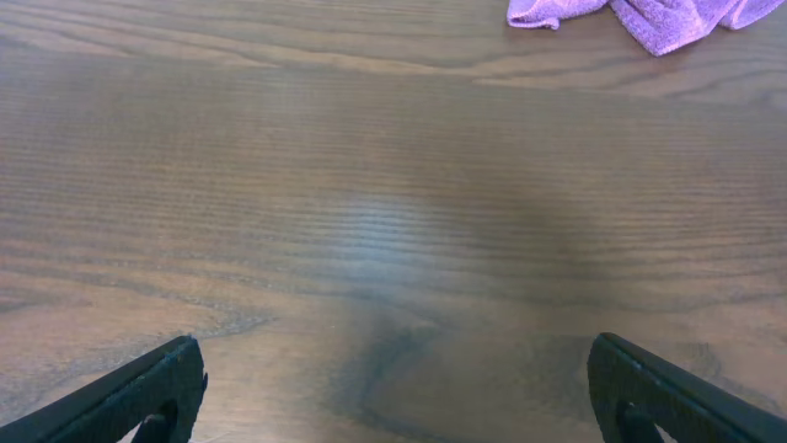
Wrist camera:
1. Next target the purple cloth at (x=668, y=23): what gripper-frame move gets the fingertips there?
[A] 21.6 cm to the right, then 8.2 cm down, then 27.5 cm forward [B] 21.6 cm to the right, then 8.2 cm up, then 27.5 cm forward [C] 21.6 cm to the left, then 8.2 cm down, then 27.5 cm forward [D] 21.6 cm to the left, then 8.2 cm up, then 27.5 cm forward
[B] 21.6 cm to the right, then 8.2 cm up, then 27.5 cm forward
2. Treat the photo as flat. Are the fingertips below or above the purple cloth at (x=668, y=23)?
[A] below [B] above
[A] below
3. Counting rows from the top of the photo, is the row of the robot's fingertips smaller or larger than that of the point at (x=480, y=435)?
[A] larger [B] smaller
[B] smaller
